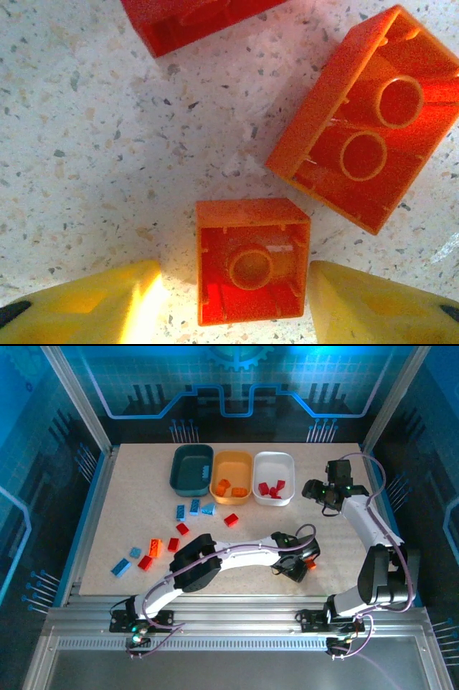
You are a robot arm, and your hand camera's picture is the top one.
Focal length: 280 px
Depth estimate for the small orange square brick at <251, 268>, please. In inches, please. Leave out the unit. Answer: 3.2
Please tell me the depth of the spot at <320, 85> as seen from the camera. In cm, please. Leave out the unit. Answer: 7.9
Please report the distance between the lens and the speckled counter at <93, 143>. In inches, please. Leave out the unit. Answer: 3.2
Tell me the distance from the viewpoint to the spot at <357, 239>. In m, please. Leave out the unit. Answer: 0.102
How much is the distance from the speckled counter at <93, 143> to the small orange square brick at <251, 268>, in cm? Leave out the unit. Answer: 5.9
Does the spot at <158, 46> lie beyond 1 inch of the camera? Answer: yes
